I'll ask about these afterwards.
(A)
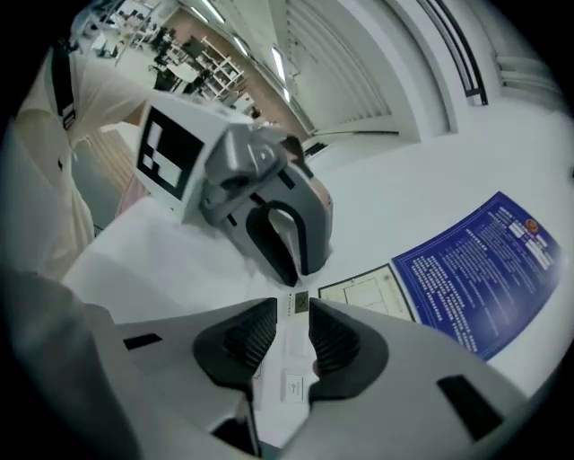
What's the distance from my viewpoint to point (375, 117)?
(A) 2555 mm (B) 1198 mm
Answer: (B) 1198 mm
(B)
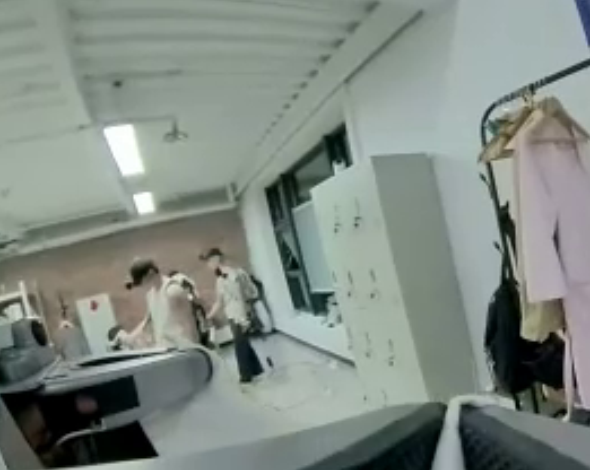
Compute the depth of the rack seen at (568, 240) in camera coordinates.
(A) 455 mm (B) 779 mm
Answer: (B) 779 mm
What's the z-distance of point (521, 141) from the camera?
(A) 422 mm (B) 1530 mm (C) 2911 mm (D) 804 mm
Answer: (D) 804 mm
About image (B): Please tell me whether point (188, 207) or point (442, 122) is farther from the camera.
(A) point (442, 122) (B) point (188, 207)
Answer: (B) point (188, 207)
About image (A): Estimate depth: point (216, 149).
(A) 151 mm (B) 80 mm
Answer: (B) 80 mm
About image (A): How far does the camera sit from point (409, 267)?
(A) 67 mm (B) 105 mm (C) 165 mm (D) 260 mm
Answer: (D) 260 mm
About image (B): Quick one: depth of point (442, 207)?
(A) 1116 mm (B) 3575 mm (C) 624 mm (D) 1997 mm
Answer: (D) 1997 mm
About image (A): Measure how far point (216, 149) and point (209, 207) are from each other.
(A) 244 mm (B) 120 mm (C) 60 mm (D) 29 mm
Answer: (C) 60 mm
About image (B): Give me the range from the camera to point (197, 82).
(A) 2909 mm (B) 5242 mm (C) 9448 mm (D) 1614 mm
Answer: (A) 2909 mm
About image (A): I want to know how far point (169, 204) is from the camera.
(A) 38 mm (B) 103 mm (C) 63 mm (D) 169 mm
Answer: (B) 103 mm
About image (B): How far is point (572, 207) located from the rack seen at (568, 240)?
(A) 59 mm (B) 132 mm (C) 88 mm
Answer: (B) 132 mm
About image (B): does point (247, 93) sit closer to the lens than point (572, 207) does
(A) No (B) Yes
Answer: (A) No
